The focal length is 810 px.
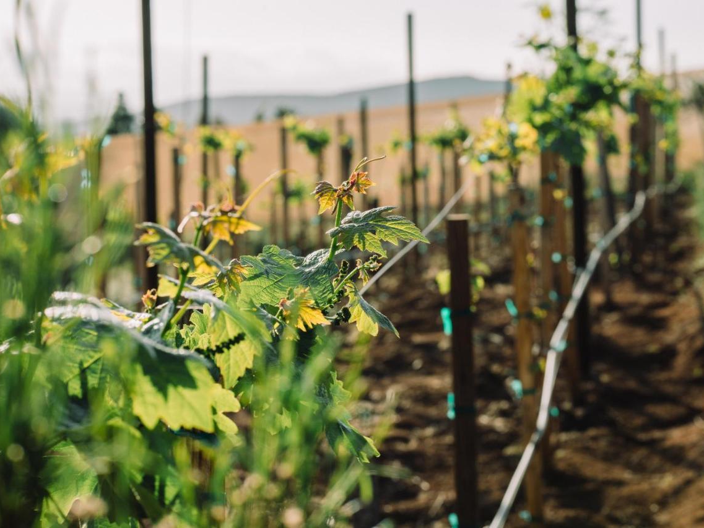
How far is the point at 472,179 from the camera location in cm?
373

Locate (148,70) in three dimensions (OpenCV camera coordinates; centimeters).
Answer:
(-80, -76, 322)

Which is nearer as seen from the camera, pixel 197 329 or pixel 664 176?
pixel 197 329

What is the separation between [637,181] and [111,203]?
29.8ft

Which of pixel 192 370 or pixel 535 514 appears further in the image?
pixel 535 514

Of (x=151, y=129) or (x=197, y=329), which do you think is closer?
(x=197, y=329)

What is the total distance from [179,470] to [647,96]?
355 inches

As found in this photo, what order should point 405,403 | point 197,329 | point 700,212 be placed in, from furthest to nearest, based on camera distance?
point 700,212, point 405,403, point 197,329

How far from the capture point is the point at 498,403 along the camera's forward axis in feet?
17.2

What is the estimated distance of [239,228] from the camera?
0.81 meters

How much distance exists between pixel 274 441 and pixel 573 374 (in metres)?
4.56

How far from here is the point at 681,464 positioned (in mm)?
4281

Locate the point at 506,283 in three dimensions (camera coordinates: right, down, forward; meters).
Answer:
(1.60, 0.20, 8.40)

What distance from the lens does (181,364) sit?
0.68 meters

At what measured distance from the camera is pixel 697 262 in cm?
806

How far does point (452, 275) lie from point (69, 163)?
1945mm

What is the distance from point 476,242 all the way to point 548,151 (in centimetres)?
561

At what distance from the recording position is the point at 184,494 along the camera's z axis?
0.65 metres

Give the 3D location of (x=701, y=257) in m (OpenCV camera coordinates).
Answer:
(3.57, -0.06, 8.27)

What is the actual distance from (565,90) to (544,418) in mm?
1982

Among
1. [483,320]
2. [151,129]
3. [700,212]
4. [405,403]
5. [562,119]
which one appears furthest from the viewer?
[700,212]

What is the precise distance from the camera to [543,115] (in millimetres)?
4289

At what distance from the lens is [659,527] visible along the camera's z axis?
3.67 m
